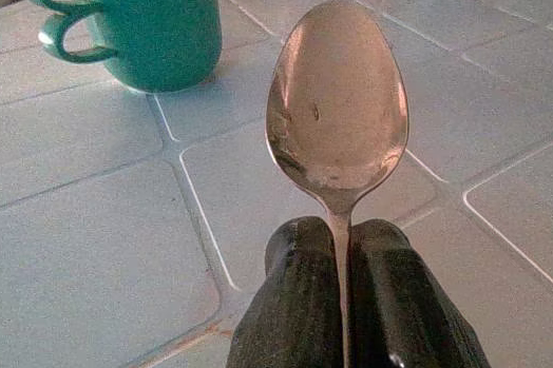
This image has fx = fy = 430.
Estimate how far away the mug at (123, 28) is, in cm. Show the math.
Real span ~ 9.3 cm
Edges: (40, 28), (220, 28)
Span in the image = 220 - 40 = 180 px
Depth = focal length * real span / span in the image = 430 * 9.3 / 180 = 22.2 cm
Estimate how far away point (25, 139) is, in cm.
21.0
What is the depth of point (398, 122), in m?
0.125
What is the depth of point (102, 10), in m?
0.212
